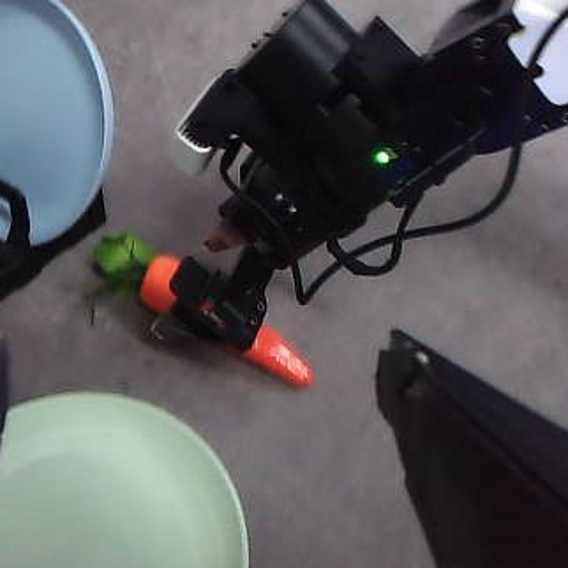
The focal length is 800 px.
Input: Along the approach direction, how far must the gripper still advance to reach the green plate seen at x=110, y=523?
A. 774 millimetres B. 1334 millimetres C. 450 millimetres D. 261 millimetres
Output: D
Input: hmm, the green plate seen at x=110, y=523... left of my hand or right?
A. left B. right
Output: A
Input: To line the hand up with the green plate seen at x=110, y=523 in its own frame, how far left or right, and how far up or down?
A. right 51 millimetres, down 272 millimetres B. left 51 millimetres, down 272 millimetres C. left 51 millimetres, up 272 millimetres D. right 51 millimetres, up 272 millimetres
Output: B
